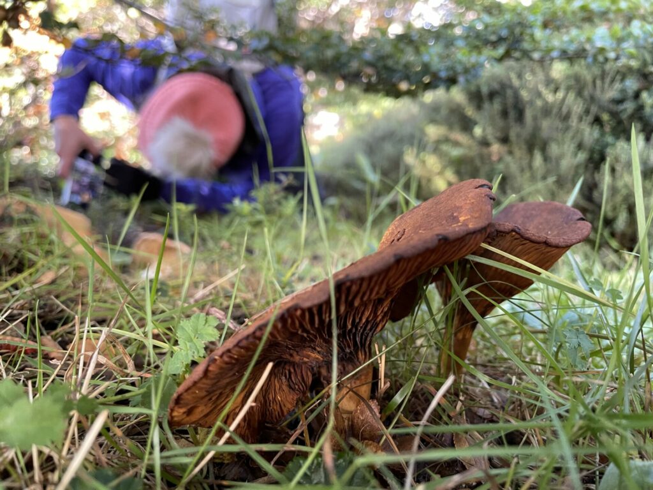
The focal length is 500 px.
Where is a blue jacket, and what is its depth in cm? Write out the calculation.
Location: (142, 83)
Edges: (60, 63), (301, 161)
Size in the image = √((301 - 60)² + (161 - 63)²) = 260 px
Real size ≈ 66.6 cm
Depth = focal length · real size / size in the image = 500 · 66.6 / 260 = 128.1 cm
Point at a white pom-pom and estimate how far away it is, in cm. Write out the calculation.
Location: (182, 151)
Edges: (152, 140), (213, 162)
Size in the image = √((213 - 152)² + (162 - 140)²) = 65 px
Real size ≈ 13.8 cm
Depth = focal length · real size / size in the image = 500 · 13.8 / 65 = 106.2 cm
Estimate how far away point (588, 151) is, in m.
0.994
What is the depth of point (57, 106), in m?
1.196
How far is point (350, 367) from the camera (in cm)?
42.8
